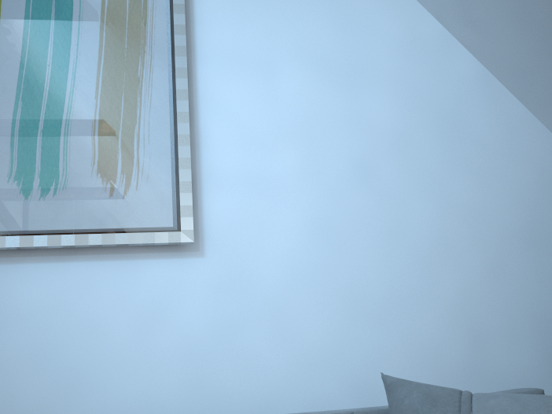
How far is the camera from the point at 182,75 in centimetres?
211

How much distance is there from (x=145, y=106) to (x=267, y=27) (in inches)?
19.2

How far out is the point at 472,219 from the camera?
7.15 feet

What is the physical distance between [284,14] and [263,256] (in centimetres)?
80

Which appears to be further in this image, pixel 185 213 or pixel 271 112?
pixel 271 112

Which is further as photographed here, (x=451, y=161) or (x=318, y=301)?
(x=451, y=161)

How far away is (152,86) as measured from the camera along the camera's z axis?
209 cm

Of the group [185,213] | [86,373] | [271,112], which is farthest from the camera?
[271,112]

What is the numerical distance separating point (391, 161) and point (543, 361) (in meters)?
0.76

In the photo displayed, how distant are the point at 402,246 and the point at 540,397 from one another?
0.95 metres

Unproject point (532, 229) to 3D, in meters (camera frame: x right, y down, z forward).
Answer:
(0.81, 0.07, 2.20)

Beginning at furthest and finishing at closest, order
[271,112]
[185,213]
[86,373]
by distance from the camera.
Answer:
[271,112] > [185,213] > [86,373]

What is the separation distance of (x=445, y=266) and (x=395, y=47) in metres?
0.74

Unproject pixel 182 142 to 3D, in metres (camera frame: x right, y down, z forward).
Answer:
(-0.28, -0.19, 2.05)

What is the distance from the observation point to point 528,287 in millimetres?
2144

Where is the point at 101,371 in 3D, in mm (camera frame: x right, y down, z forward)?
(-468, 443, 1871)

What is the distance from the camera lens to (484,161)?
224cm

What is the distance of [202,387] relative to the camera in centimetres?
190

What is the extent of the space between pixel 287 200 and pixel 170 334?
52 centimetres

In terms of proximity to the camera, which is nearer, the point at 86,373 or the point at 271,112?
the point at 86,373

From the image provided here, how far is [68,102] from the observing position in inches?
80.0

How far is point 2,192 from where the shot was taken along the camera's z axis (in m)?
1.93

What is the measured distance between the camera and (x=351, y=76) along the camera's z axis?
2.25 meters
